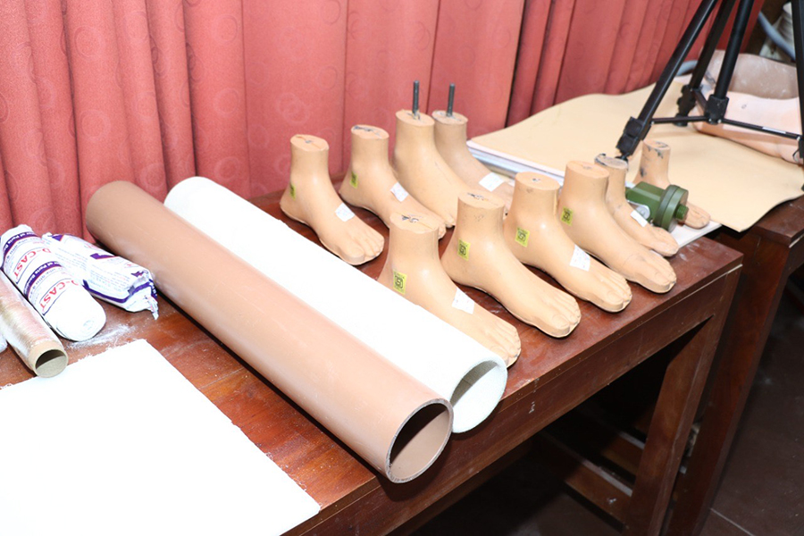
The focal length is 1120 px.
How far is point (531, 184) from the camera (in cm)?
159.2
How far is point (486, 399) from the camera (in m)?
1.34
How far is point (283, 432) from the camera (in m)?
1.32
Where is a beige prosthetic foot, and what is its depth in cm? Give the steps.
Pixel: (437, 286)
Endpoints: (390, 218), (512, 363)
Apparent span = √((512 - 390)² + (363 - 218)²) = 189 px
True span ≈ 24.8 cm
Distance from the camera = focal length · true span / apparent span = 1120 · 24.8 / 189 = 147.0 cm
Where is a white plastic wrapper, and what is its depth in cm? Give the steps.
Pixel: (105, 273)
Endpoints: (43, 236), (157, 305)
Apparent span = √((157 - 43)² + (305 - 236)²) = 133 px
True span ≈ 17.8 cm
Distance from the camera = focal length · true span / apparent span = 1120 · 17.8 / 133 = 149.9 cm
